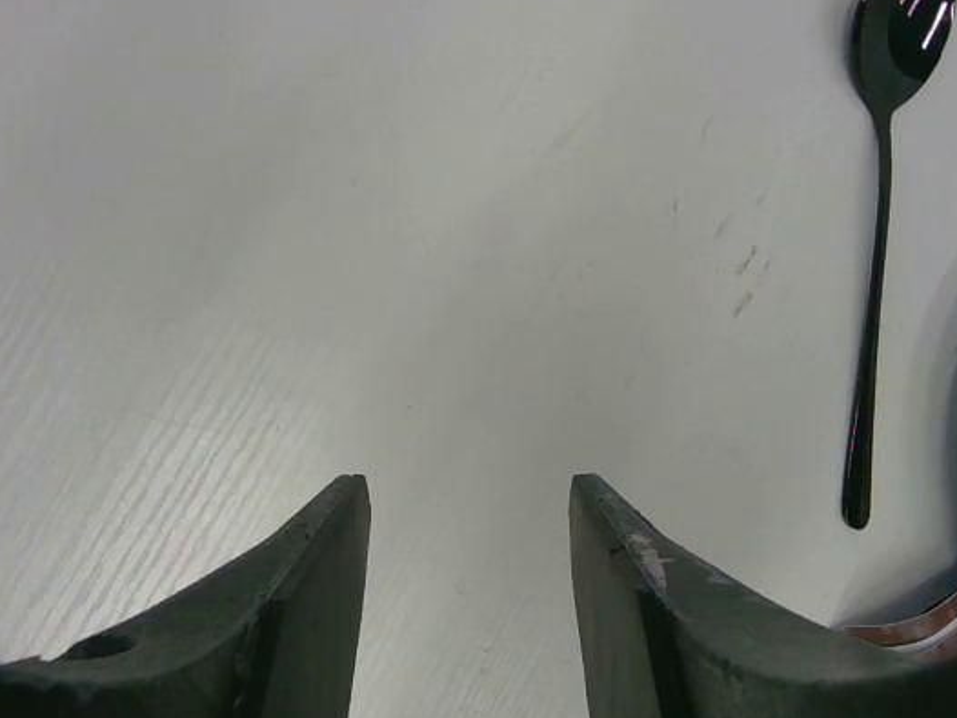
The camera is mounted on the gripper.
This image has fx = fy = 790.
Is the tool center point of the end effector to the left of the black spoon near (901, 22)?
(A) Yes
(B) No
(A)

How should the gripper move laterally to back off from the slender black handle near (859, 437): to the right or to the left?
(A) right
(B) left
(B)

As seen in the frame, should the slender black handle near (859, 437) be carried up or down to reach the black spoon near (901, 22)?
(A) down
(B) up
(B)

